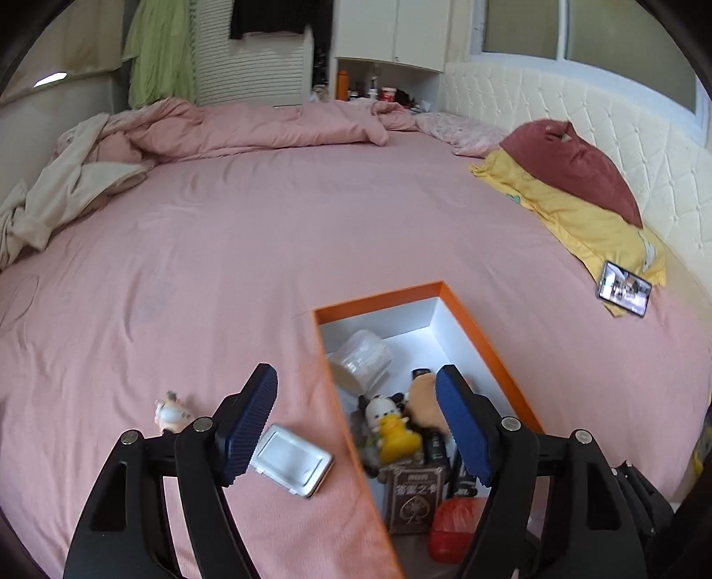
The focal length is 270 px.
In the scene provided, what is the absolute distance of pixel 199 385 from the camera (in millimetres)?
223

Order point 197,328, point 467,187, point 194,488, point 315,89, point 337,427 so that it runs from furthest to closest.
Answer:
1. point 315,89
2. point 467,187
3. point 197,328
4. point 337,427
5. point 194,488

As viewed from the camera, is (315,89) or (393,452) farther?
(315,89)

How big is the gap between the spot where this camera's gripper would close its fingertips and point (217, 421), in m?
0.073

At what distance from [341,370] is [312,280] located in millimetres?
147

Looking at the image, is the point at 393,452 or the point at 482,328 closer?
the point at 393,452

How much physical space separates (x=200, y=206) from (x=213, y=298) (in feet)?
0.963

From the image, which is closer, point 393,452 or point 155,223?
point 393,452

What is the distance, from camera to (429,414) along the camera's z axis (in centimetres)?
19.0

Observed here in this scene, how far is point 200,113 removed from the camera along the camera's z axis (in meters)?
0.817

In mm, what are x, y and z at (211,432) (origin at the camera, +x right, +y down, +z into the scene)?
(-42, 39, 66)

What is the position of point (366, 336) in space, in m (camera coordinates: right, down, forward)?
(0.011, 0.034, 0.239)

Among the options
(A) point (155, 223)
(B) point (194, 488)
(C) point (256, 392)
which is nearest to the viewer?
(B) point (194, 488)

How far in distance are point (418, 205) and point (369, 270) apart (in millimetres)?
238

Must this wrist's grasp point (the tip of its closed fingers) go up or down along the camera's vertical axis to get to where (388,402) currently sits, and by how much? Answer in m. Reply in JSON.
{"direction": "down", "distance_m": 0.049}

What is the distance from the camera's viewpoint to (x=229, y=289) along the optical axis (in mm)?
318

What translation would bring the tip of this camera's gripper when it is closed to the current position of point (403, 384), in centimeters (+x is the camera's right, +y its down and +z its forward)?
(4.7, 4.5, 11.4)

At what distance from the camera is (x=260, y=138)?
0.760 metres

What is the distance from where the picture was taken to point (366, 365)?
8.72 inches

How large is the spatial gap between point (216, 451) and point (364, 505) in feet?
0.523

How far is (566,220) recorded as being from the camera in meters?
0.466

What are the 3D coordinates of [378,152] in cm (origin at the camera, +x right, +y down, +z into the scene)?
(8.4, -47.6, 79.8)

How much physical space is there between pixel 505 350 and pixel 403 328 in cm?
12.4

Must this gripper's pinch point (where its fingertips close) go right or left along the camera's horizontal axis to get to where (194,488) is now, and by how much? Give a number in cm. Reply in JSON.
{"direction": "left", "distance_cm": 3.7}

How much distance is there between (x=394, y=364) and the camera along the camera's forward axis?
0.847 ft

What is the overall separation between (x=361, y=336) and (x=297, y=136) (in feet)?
2.634

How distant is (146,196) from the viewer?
0.537m
